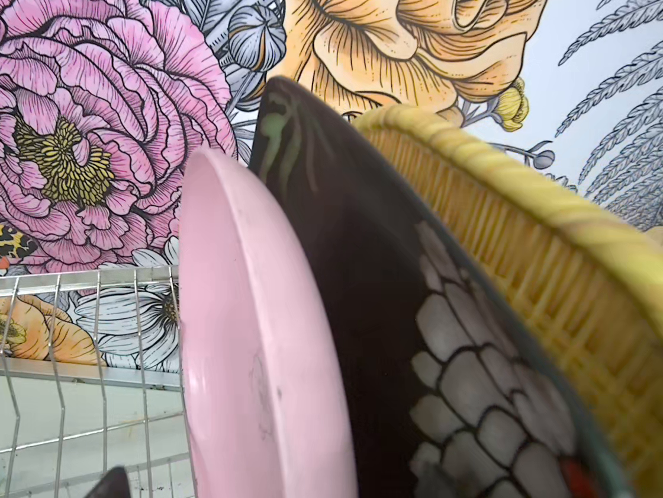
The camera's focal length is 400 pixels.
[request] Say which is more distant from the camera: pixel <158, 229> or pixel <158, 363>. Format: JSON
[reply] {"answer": "pixel <158, 363>"}
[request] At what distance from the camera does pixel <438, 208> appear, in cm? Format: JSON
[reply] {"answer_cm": 14.0}
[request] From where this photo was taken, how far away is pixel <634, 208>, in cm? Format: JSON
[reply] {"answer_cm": 50.1}
